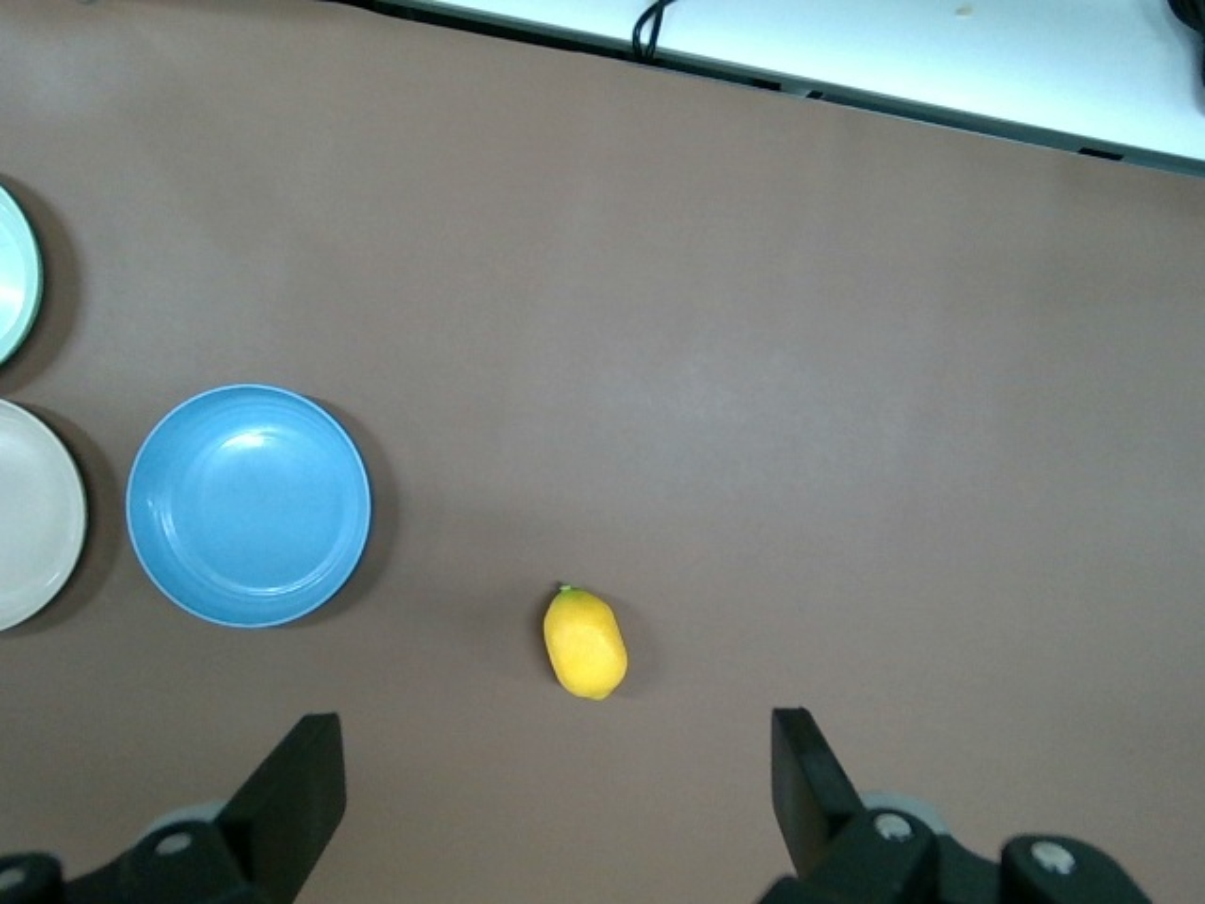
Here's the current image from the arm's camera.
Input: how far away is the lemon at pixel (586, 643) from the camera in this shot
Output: ~55.6 cm
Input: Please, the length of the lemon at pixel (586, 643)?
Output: ~9.4 cm
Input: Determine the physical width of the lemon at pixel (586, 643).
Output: ~6.2 cm
